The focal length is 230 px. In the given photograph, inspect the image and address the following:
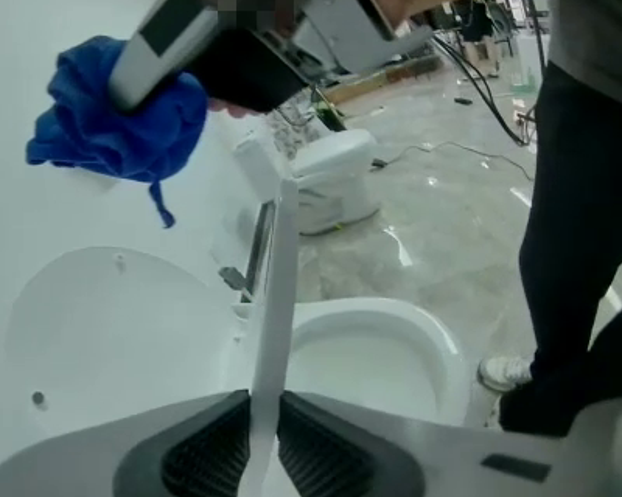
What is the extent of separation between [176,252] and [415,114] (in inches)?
102.38

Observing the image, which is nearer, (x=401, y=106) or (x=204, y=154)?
(x=204, y=154)

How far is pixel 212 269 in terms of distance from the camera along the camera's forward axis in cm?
99.0

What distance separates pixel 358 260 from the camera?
3.803ft

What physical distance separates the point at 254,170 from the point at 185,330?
3.096 feet

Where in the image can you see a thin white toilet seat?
(272, 330)

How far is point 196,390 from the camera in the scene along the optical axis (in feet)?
1.067

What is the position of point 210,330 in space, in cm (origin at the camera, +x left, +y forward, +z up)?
(19.6, 41.8, -16.2)

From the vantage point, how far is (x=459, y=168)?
1.372 m

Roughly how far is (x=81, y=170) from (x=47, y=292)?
1.812 ft

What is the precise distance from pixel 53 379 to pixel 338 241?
1268 mm

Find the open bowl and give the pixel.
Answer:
(370, 361)

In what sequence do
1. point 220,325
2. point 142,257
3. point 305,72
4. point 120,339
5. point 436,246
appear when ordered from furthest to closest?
point 436,246
point 220,325
point 142,257
point 120,339
point 305,72

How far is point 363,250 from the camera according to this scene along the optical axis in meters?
1.191

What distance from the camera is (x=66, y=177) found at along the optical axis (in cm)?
44.2

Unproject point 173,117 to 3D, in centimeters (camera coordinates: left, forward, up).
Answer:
(7.3, 11.0, 7.6)

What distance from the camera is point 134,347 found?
0.279 meters

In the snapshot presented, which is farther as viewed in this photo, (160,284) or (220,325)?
(220,325)

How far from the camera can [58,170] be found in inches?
16.60
